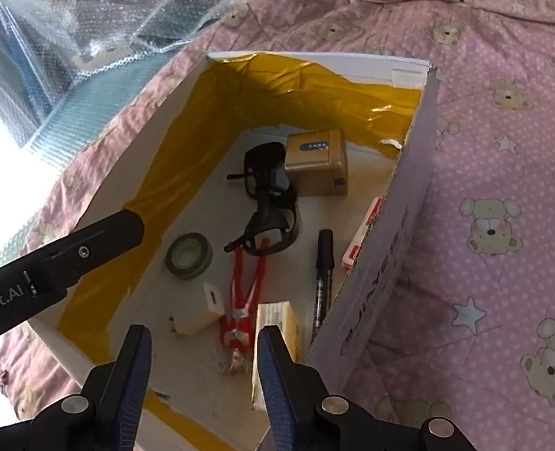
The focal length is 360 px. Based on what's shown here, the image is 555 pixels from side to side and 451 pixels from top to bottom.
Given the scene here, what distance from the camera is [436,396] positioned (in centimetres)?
23.1

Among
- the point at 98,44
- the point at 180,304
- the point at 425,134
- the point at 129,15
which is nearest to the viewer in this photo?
the point at 425,134

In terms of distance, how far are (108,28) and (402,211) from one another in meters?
0.762

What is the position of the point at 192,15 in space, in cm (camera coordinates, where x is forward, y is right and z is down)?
(61.3, -14.5, -41.3)

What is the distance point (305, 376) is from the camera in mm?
96

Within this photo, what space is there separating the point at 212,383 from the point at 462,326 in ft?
0.692

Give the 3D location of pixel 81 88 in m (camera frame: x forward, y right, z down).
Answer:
(0.753, -0.462, -0.345)

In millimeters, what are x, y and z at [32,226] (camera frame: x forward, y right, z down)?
(482, -384, -2)

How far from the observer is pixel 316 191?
13.54 inches

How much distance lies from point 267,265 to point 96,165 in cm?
32.4

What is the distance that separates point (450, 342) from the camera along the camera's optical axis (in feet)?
0.817

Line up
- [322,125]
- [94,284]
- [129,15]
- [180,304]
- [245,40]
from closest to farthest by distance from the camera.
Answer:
[94,284]
[180,304]
[322,125]
[245,40]
[129,15]

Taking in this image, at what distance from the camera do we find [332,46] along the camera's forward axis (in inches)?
18.31

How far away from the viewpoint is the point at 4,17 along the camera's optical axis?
65.5cm

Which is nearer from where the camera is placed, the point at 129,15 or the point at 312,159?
the point at 312,159

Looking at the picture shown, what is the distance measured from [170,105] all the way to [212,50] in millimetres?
255

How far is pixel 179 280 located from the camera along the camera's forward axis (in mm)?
348

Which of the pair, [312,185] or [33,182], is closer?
[312,185]

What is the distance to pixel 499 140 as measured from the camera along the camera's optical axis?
32.4cm

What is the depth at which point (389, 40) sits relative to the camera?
0.427 metres

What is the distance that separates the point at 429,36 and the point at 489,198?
250mm

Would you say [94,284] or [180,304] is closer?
[94,284]

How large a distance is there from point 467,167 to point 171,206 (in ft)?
0.986
